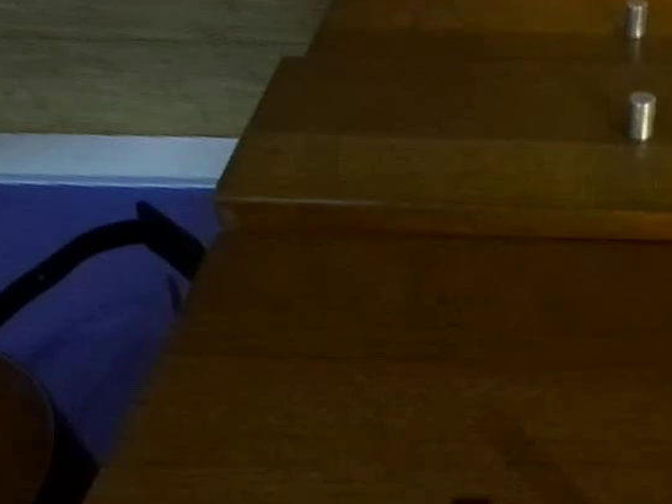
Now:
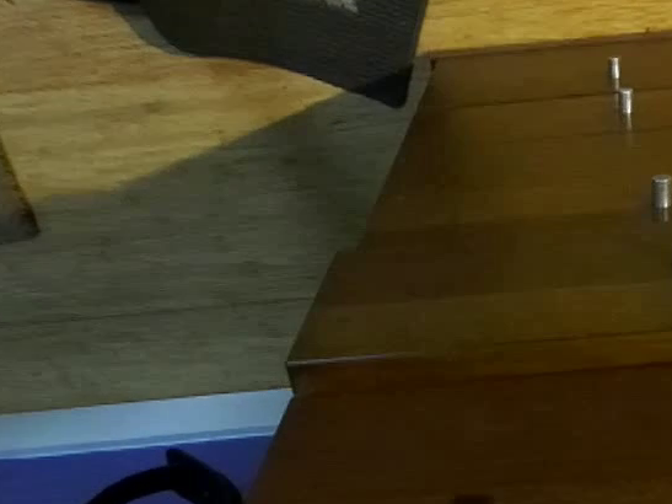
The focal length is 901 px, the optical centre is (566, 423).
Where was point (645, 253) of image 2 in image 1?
[594, 105]
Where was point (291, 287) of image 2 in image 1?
[273, 29]
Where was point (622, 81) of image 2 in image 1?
out of view
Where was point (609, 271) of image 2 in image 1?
[555, 122]
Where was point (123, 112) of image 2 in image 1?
out of view
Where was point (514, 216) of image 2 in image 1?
[476, 32]
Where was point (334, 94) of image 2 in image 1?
out of view
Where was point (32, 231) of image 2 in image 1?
out of view
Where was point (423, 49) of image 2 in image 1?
out of view
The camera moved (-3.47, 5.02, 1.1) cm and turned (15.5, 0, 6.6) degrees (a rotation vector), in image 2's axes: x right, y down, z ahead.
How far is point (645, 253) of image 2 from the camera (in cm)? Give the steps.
Match in image 1: (594, 105)
Lens distortion: small
Without the rotation = (594, 105) rotated by (-15.5, 0, -6.6) degrees = (571, 359)
Disparity in y = 359 - 253 = 106 px
Pixels from centre = 359 - 423 = -64 px
Depth = (focal length * move down - pixels from centre * move ahead) / disparity = (901 * 5.02 - (-64) * 1.1) / 106 = (4523.02 - (-70.4)) / 106 = 4593.42 / 106 = 43.3 cm
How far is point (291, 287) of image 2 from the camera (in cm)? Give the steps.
Match in image 1: (273, 29)
Lens distortion: small
Without the rotation = (273, 29) rotated by (-15.5, 0, -6.6) degrees = (267, 327)
Disparity in y = 327 - 287 = 40 px
Pixels from centre = 327 - 423 = -96 px
Depth = (focal length * move down - pixels from centre * move ahead) / disparity = (901 * 5.02 - (-96) * 1.1) / 40 = (4523.02 - (-105.6)) / 40 = 4628.62 / 40 = 115.7 cm
